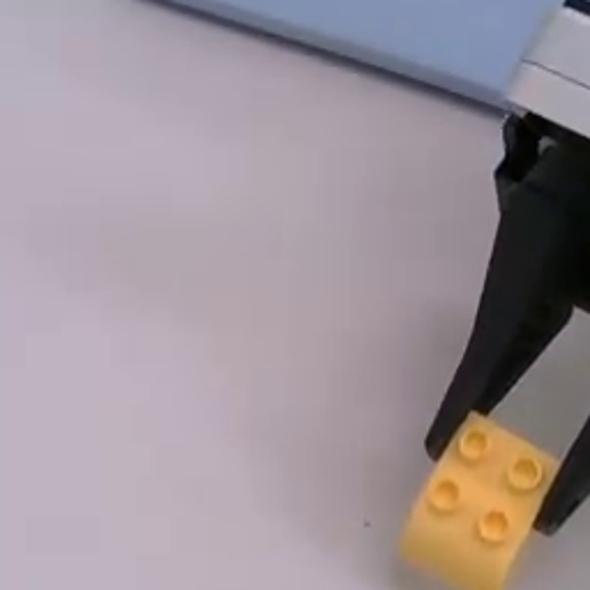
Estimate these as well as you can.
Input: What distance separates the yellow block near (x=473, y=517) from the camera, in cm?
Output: About 24.3 centimeters from the camera.
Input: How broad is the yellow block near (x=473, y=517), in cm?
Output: Approximately 3.0 centimeters.
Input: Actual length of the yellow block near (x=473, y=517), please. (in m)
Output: I'd put the yellow block near (x=473, y=517) at 0.045 meters.
